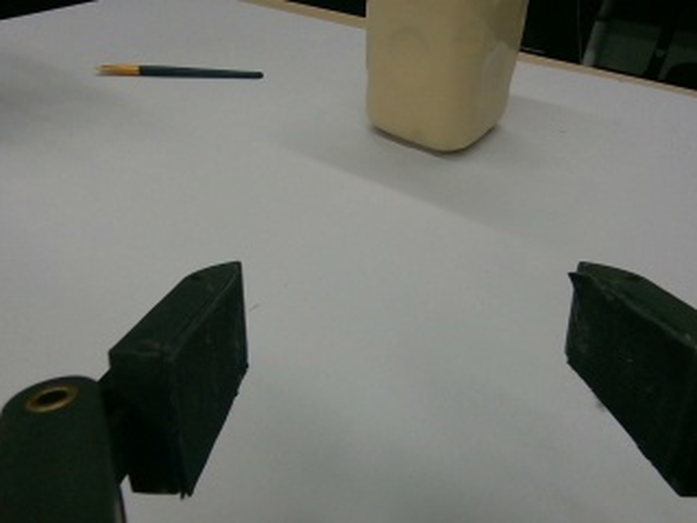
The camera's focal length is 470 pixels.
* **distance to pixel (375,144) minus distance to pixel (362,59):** -12.5 cm
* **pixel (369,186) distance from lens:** 29.3 cm
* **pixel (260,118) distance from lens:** 36.1 cm
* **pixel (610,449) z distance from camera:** 16.7 cm
